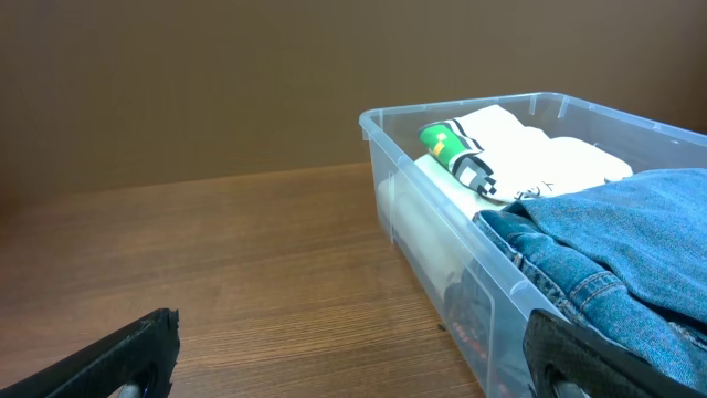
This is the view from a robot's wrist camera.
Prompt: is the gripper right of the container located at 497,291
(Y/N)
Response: N

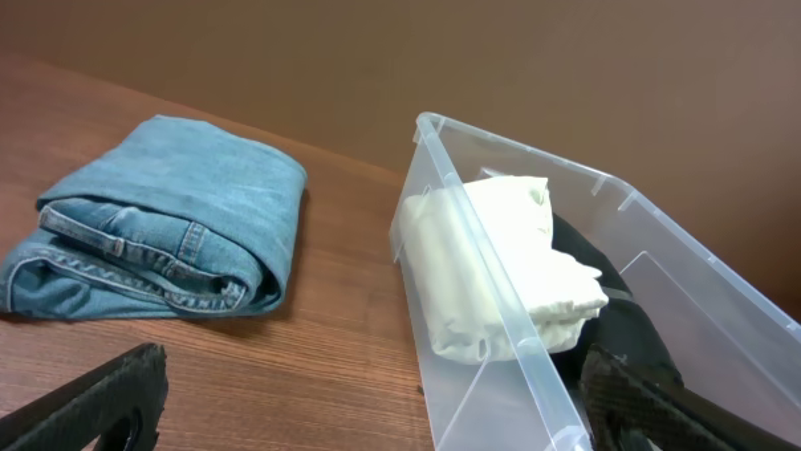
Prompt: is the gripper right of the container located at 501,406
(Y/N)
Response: N

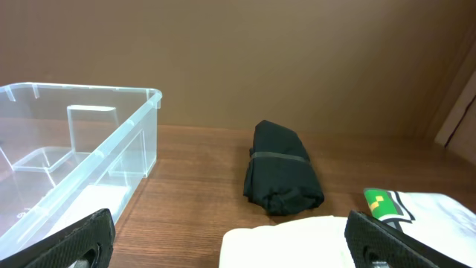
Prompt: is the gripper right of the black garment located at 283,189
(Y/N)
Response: N

